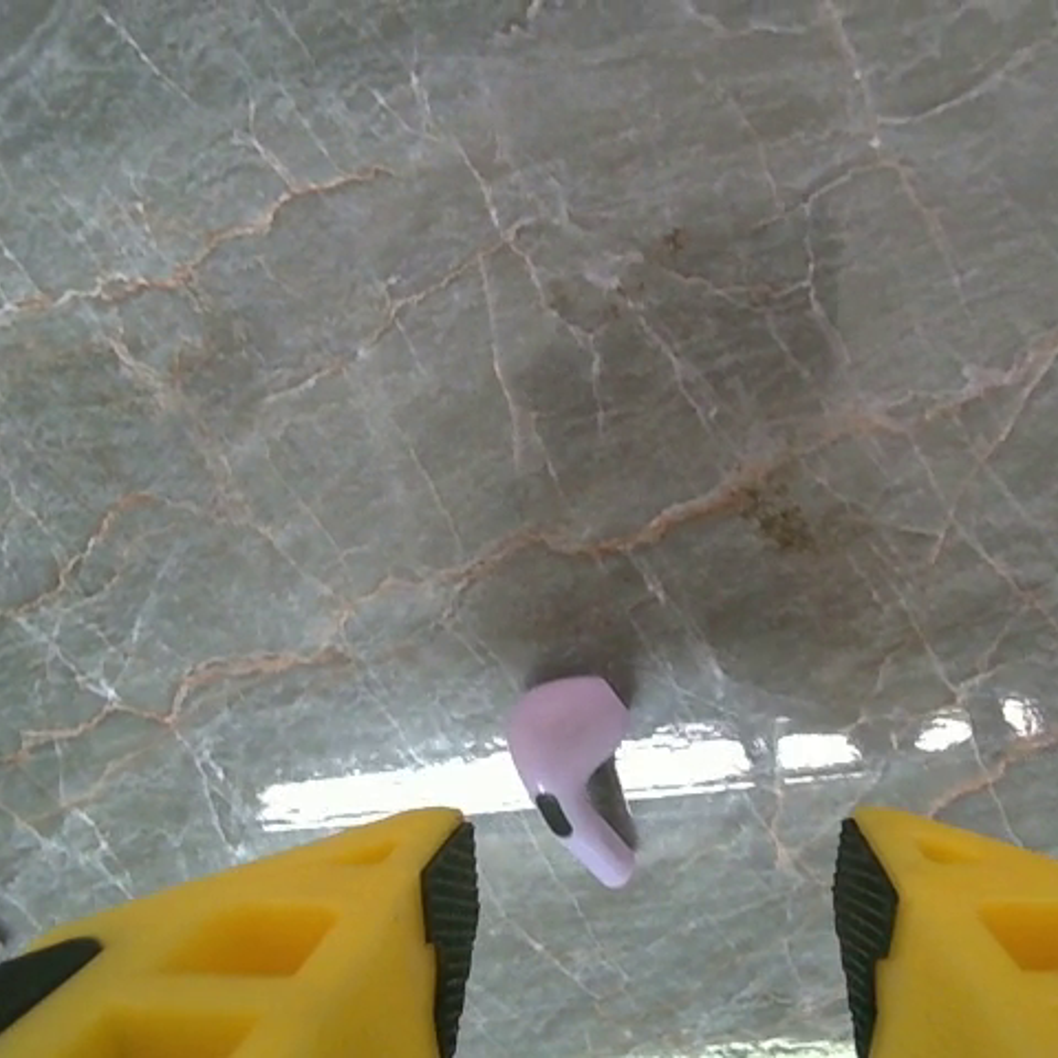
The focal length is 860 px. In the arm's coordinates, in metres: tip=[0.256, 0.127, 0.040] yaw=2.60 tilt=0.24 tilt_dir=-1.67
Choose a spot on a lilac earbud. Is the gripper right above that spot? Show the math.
Lilac earbud: at (567, 726)
Where the gripper would land: (676, 725)
Gap right in the picture ≈ -0.014 m
Gap up in the picture ≈ 0.003 m
Picture right, in the arm's axes = (cos(yaw), sin(yaw)) = (cos(2.60), sin(2.60)) = (-0.857, 0.516)
Picture up, in the arm's axes = (-sin(yaw), cos(yaw)) = (-0.516, -0.857)
Move = gap right * picture right + gap up * picture up = -0.014 * (-0.857, 0.516) + 0.003 * (-0.516, -0.857) = (0.010, -0.010) m
Target = tip + move = (0.256, 0.127) + (0.010, -0.010) = (0.266, 0.117) m
Length of the move = sqrt(0.010^2 + (-0.010)^2) = 0.014 m
Lined up (within 0.02 m)? 0.014 < 0.02, so yes
